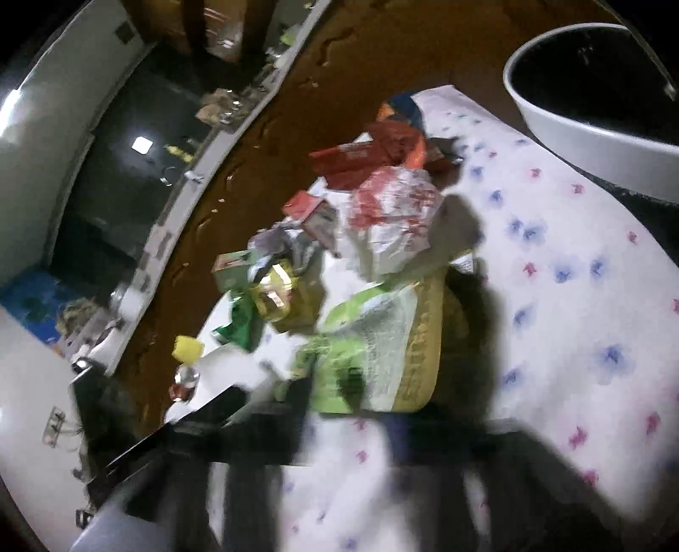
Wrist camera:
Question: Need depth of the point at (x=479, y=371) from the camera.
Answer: 8.5 cm

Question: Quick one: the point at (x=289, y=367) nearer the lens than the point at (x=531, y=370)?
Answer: no

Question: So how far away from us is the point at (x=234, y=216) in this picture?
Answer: 134.4 cm

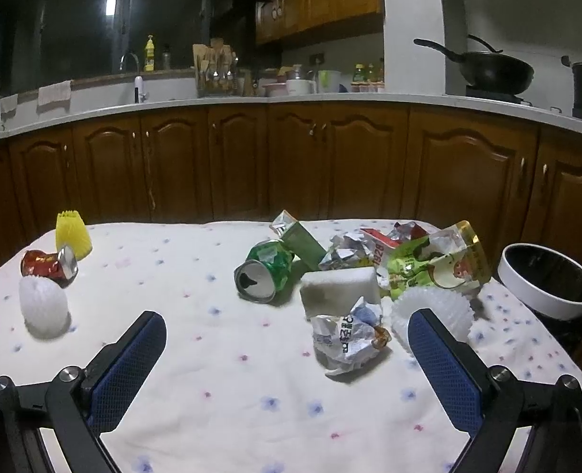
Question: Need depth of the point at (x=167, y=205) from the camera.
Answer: 143.2 cm

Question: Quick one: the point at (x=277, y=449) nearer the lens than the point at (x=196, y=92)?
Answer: yes

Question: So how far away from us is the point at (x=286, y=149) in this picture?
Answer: 151.4 cm

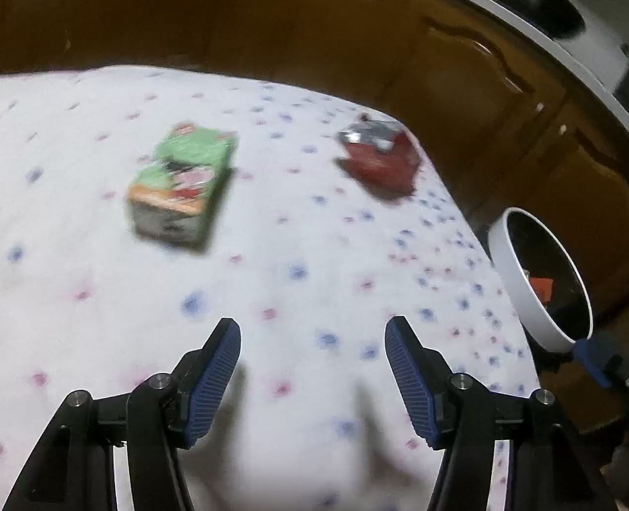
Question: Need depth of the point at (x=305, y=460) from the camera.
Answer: 12.6 cm

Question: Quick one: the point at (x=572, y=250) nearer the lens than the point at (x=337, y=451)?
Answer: no

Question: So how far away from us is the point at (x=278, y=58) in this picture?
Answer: 92.3 cm

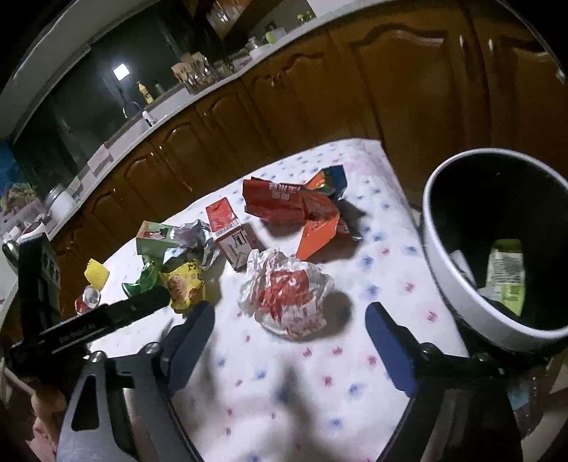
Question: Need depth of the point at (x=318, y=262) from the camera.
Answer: 19.3 cm

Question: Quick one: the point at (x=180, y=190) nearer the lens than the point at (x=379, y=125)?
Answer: no

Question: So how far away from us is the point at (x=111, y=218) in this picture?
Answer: 114.5 cm

